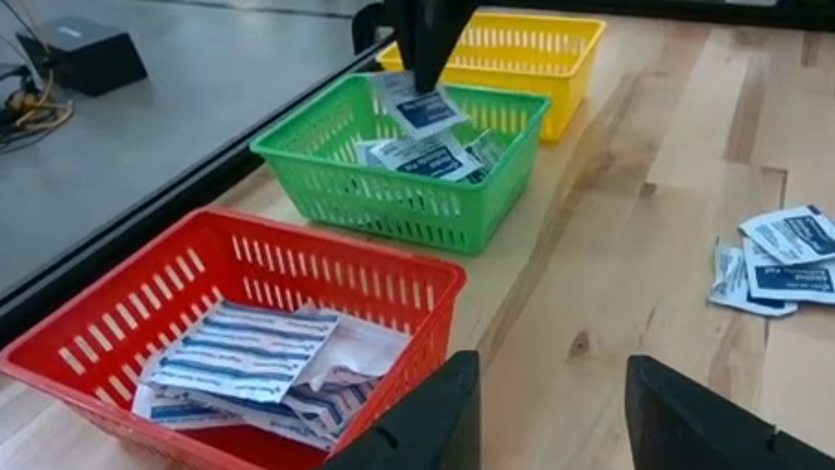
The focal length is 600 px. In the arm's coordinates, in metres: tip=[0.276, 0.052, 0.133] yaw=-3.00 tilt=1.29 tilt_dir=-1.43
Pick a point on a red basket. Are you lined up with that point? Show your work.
Red basket: pixel (251, 260)
Going straight down, the gripper lands: below the picture
Error right in the picture ≈ -0.139 m
Error up in the picture ≈ 0.168 m
Picture right, in the arm's axes = (cos(yaw), sin(yaw)) = (cos(-3.00), sin(-3.00)) = (-0.990, -0.141)
Picture up, in the arm's axes = (-sin(yaw), cos(yaw)) = (0.141, -0.990)
Move = error right × picture right + error up × picture up = -0.139 × (-0.990, -0.141) + 0.168 × (0.141, -0.990) = (0.161, -0.147) m
Target = tip + move = (0.276, 0.052) + (0.161, -0.147) = (0.437, -0.095) m
Distance to move = √(0.161² + (-0.147)²) = 0.218 m
Lined up (within 0.02 m)? 0.218 ≥ 0.02, so no
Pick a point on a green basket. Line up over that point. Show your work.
Green basket: pixel (432, 212)
Going straight down, the gripper lands: below the picture
Error right in the picture ≈ -0.051 m
Error up in the picture ≈ 0.208 m
Picture right, in the arm's axes = (cos(yaw), sin(yaw)) = (cos(-3.00), sin(-3.00)) = (-0.990, -0.141)
Picture up, in the arm's axes = (-sin(yaw), cos(yaw)) = (0.141, -0.990)
Move = error right × picture right + error up × picture up = -0.051 × (-0.990, -0.141) + 0.208 × (0.141, -0.990) = (0.080, -0.199) m
Target = tip + move = (0.276, 0.052) + (0.080, -0.199) = (0.356, -0.147) m
Distance to move = √(0.080² + (-0.199)²) = 0.214 m
Lined up before the move (within 0.02 m)? 0.214 ≥ 0.02, so no
